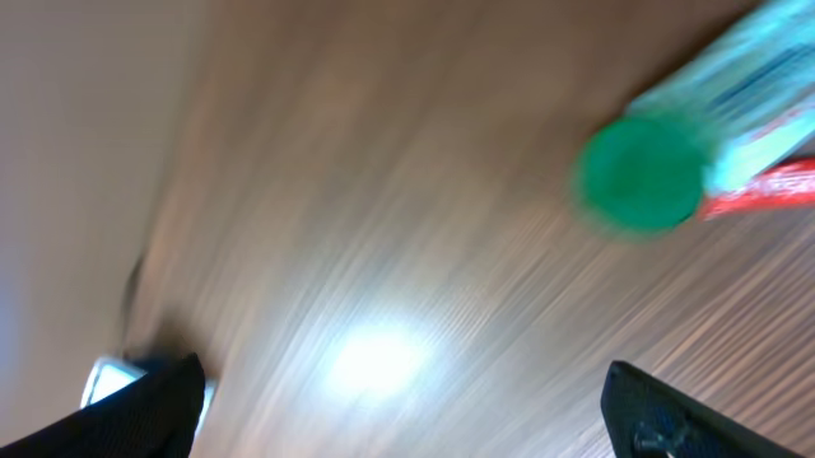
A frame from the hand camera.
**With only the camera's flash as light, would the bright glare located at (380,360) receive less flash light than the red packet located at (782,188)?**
Yes.

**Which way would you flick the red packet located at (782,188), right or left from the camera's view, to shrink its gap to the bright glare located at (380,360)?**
Left.

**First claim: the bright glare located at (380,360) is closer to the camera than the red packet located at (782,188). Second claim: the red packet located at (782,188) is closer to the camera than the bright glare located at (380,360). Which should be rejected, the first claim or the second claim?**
The first claim.

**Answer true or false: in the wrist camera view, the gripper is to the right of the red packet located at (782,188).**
False.

